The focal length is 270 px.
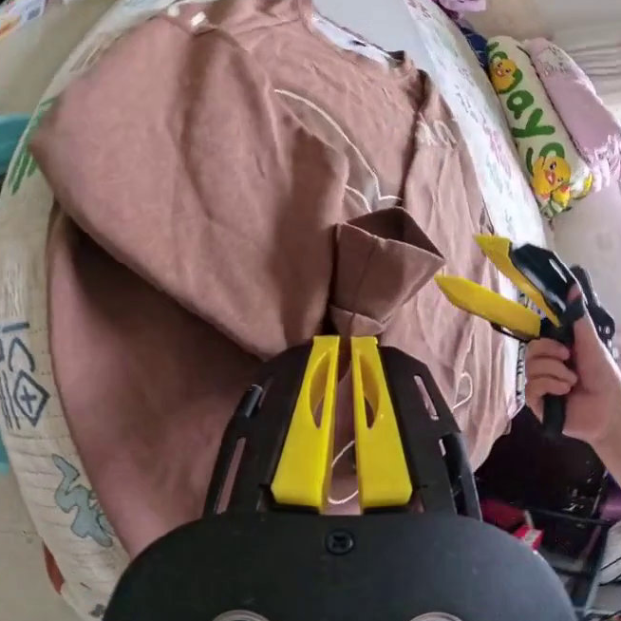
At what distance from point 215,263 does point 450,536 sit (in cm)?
17.2

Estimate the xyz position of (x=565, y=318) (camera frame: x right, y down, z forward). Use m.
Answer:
(0.196, 0.002, 0.146)

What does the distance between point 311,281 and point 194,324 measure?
8.1cm

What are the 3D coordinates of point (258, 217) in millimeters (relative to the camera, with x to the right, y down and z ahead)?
(-37, -65, 183)

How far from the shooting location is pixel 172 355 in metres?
0.149

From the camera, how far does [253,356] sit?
0.573 feet

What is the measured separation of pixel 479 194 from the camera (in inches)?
14.95

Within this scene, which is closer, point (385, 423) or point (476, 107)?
point (385, 423)

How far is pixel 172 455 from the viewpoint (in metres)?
0.138

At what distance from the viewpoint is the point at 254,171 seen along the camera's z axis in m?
0.183

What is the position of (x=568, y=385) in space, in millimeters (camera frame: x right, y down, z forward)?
(207, 58, 144)

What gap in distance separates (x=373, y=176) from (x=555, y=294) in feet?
0.674

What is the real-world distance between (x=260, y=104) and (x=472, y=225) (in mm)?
350

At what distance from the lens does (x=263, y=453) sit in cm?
6.9

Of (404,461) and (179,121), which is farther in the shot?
(179,121)

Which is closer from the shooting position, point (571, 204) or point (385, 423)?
point (385, 423)

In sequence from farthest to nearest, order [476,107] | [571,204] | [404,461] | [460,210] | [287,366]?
[571,204], [476,107], [460,210], [287,366], [404,461]

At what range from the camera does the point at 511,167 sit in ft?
2.247

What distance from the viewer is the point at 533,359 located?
173mm

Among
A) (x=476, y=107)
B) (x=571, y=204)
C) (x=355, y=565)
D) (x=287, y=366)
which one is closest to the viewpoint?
(x=355, y=565)

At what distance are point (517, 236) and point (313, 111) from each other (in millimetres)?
686

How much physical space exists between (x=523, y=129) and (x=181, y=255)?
4.616 ft

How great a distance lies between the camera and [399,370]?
95 mm
